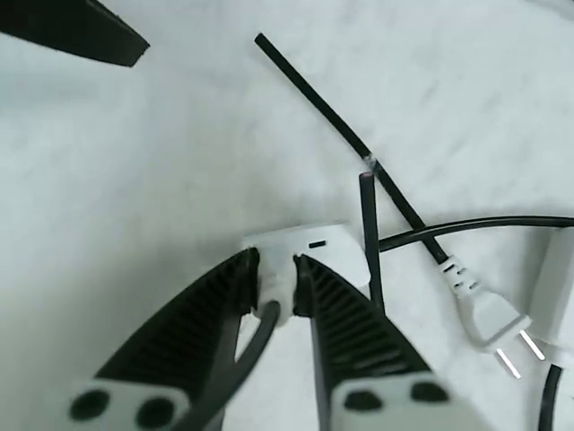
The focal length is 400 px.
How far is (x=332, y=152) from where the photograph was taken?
0.187m

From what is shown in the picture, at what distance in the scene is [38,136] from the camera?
181 mm

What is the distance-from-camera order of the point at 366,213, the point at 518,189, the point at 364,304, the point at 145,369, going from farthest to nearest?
the point at 518,189, the point at 366,213, the point at 364,304, the point at 145,369

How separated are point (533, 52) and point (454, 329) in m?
0.142

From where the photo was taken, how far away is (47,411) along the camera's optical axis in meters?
0.070

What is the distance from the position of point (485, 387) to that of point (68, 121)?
0.217 m

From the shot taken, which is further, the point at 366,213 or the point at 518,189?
the point at 518,189

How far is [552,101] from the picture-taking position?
0.198 m

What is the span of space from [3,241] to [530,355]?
0.231m

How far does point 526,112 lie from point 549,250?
68mm

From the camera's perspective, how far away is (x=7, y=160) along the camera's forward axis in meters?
0.178

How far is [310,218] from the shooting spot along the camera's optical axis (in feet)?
0.595

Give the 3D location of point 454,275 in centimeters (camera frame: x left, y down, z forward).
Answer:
(-6.7, 2.5, 17.2)

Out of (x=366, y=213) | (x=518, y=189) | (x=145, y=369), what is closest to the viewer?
(x=145, y=369)

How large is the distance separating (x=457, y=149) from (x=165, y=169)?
13.5 centimetres

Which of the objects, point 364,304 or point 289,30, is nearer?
point 364,304

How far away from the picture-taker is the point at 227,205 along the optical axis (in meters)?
0.180

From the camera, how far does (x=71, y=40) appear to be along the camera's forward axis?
0.442ft

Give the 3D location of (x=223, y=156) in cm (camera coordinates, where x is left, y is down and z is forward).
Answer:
(3.3, -2.7, 18.4)

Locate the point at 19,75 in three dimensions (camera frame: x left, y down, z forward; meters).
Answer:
(0.127, -0.064, 0.185)

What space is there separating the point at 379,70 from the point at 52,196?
0.160 metres

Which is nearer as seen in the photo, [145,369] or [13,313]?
[145,369]

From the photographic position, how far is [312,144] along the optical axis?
18.7 centimetres
